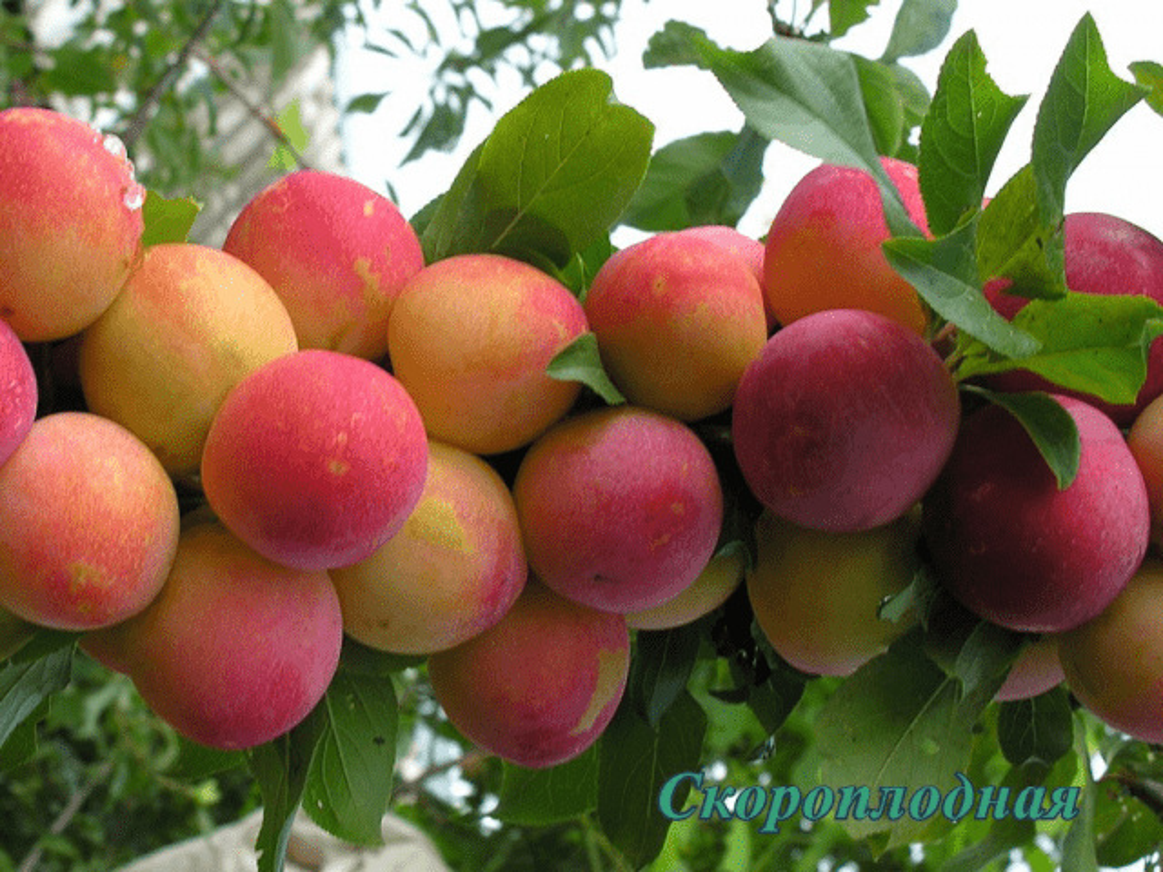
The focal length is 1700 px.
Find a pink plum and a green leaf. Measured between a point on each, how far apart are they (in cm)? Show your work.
Pink plum: pixel (1036, 522), depth: about 26.8 cm
Green leaf: pixel (793, 99), depth: about 28.0 cm
Difference in the image plane: about 7.8 cm
Depth difference = 28.0 - 26.8 = 1.2 cm
Distance = sqrt(difference in the image plane^2 + depth difference^2) = sqrt(7.8^2 + 1.2^2) = 7.9 cm
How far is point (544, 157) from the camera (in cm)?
29.9
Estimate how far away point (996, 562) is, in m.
0.27
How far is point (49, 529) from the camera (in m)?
0.25
